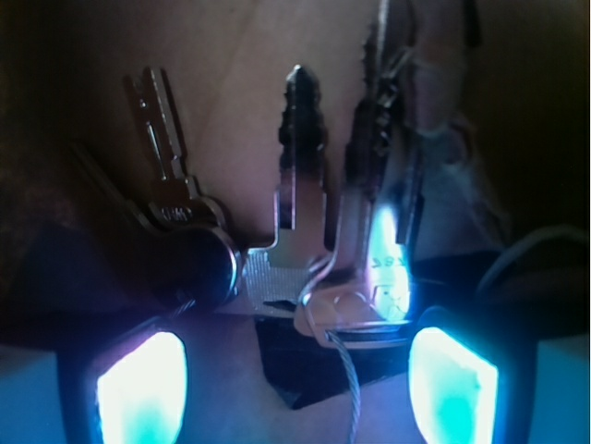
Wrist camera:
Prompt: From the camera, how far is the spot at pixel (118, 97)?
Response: around 64 mm

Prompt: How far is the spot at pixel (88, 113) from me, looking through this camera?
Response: around 68 mm

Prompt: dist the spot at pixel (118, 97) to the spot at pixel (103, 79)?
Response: around 5 mm

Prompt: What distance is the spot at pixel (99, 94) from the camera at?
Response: around 65 mm

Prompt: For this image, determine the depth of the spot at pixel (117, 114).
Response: around 66 mm

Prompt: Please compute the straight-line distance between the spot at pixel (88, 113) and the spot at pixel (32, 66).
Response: around 18 mm

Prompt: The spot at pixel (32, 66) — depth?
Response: around 65 mm

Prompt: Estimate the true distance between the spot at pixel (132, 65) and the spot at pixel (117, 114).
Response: around 12 mm

